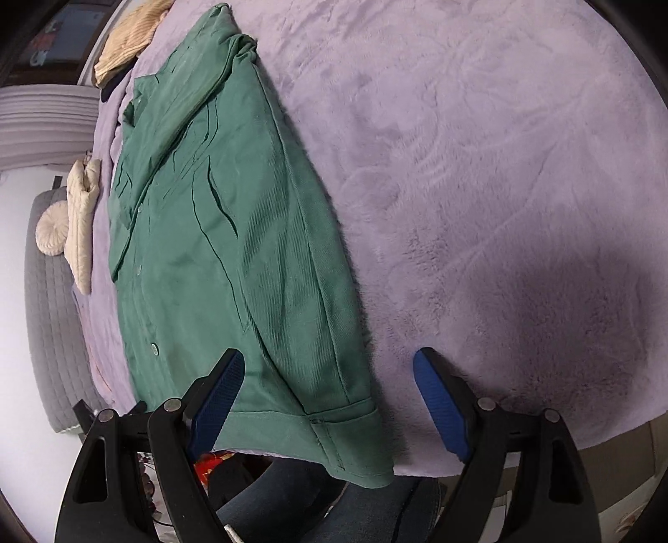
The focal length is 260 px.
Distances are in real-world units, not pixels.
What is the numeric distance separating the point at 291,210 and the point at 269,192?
0.01m

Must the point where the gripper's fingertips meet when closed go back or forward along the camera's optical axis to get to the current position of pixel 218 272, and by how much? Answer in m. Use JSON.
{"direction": "forward", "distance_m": 0.029}

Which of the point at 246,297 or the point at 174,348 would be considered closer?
the point at 246,297

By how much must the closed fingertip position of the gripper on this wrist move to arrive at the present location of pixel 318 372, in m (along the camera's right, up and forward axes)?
(-0.005, -0.002, -0.021)

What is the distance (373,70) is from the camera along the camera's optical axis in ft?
0.27

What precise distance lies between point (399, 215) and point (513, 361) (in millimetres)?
70

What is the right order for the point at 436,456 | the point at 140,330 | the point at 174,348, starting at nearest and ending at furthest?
the point at 436,456
the point at 174,348
the point at 140,330

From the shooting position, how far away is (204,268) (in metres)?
0.17

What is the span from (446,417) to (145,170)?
16.34 inches

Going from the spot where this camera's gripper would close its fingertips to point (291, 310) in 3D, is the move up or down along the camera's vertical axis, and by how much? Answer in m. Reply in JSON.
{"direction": "up", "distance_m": 0.025}

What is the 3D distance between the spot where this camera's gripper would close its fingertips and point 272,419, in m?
0.05

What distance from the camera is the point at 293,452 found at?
0.13 metres

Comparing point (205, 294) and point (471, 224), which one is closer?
point (471, 224)

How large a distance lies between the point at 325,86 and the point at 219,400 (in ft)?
0.49

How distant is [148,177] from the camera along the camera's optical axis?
0.27m

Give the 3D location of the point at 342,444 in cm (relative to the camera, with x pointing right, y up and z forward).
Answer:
(0.7, -7.6, 10.6)

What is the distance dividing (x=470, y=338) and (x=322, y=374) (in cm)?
6.3

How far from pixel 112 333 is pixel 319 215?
62.9cm

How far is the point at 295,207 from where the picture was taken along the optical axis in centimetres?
11.3

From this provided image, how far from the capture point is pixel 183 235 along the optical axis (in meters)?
0.18

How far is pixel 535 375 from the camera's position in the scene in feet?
0.23

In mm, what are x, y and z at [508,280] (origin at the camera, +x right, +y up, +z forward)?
(62, 2, 73)

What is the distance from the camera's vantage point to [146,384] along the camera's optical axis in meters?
0.30

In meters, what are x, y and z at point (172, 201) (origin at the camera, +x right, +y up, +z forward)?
(-0.149, 0.080, 0.204)

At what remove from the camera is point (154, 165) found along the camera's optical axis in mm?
256

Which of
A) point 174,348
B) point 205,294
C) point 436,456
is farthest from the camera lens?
point 174,348

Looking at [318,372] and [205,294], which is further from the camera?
[205,294]
